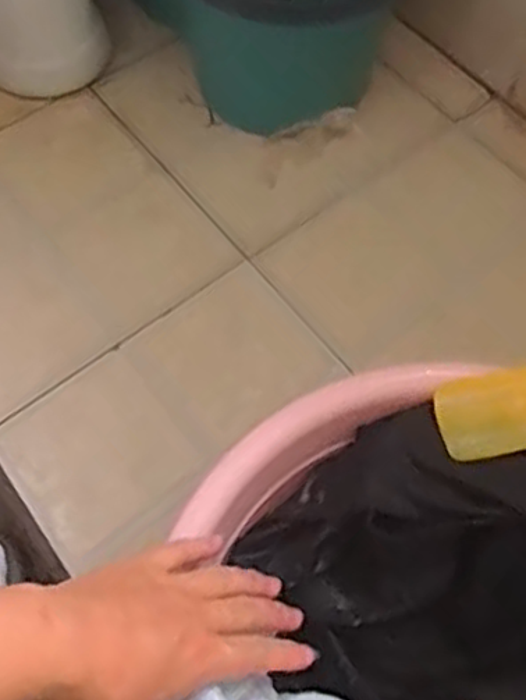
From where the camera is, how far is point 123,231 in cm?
83.3

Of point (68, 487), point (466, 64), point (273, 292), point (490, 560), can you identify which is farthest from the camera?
point (466, 64)

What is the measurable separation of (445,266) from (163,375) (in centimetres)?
30.1

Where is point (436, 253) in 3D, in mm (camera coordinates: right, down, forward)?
(176, -99, 848)

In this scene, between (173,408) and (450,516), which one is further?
(173,408)

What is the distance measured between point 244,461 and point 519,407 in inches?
7.43

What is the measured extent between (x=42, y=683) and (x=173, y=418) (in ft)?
1.30

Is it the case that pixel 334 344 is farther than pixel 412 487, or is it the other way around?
pixel 334 344

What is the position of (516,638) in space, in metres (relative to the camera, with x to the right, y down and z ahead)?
(0.152, 0.169, 0.535)

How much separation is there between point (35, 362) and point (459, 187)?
1.533ft

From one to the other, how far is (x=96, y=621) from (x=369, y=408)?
0.834ft

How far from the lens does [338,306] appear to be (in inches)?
32.29

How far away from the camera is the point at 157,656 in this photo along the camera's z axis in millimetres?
435

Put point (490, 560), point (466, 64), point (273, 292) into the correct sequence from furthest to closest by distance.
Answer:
point (466, 64), point (273, 292), point (490, 560)

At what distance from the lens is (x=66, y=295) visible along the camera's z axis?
0.81 m

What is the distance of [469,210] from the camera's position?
86.6 centimetres

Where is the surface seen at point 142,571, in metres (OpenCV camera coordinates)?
(-0.065, 0.118, 0.476)

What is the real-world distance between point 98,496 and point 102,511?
0.01 metres

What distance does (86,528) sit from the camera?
0.73 m

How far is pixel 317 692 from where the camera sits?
557 mm

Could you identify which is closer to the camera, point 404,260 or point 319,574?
point 319,574

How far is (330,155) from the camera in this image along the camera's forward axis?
2.857 ft

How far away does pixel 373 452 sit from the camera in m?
0.58
